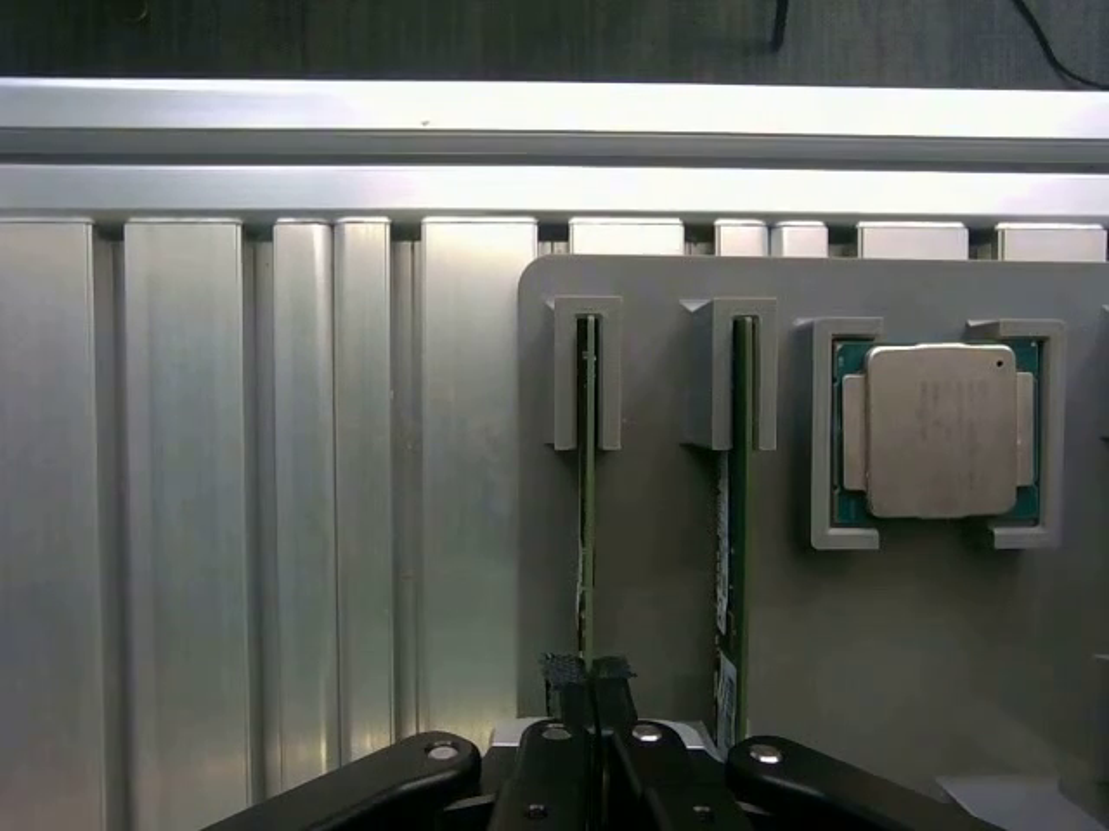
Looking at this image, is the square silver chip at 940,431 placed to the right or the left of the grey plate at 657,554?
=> right
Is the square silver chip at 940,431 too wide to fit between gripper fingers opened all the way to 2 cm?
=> Yes
